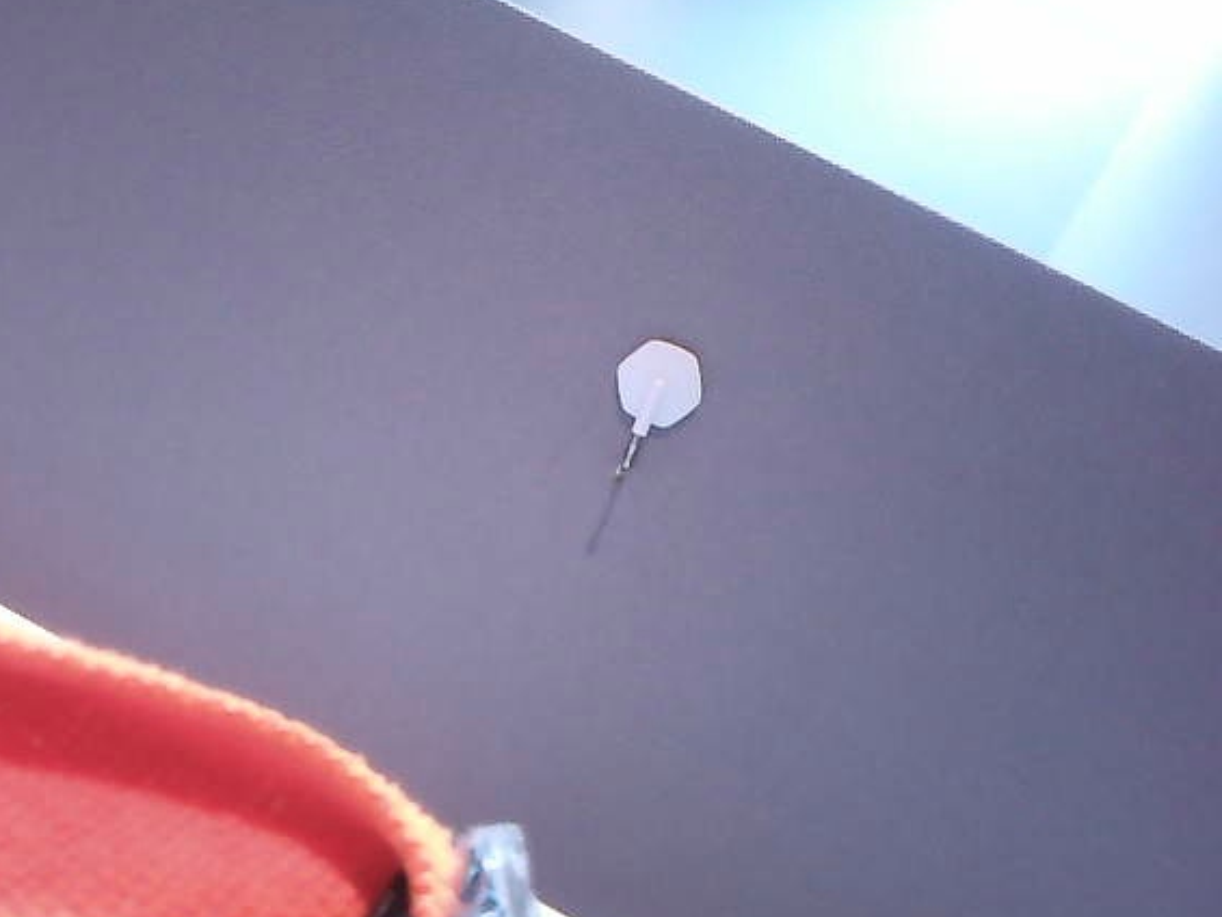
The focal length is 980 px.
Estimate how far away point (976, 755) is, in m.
0.37
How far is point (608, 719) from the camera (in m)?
0.40
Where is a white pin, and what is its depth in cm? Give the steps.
Pixel: (658, 383)
Edges: (621, 407), (695, 407)
Size in pixels = 695 - 621 = 74 px
Physical size ≈ 2.7 cm
Depth = focal length * physical size / size in pixels = 980 * 2.7 / 74 = 35.8 cm
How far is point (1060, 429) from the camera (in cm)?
33.1
